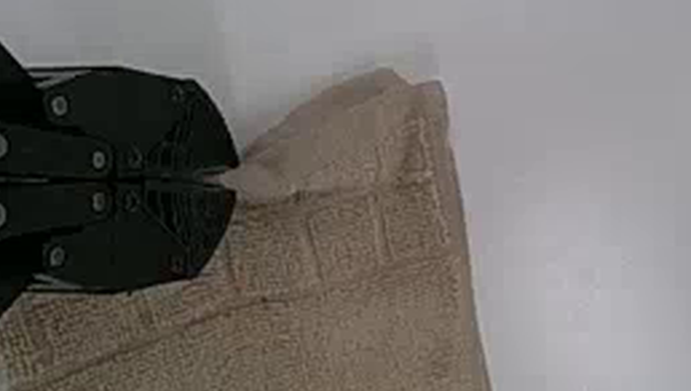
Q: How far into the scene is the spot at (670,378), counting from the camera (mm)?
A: About 322 mm.
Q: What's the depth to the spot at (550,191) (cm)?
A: About 27.0 cm.
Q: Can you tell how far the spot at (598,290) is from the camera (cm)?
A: Looks like 29.1 cm.
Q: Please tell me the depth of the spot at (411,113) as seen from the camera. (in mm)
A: I'd say 230 mm.
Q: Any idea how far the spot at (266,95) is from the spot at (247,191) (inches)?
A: Just about 1.4 in.
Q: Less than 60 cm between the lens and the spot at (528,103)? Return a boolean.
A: true
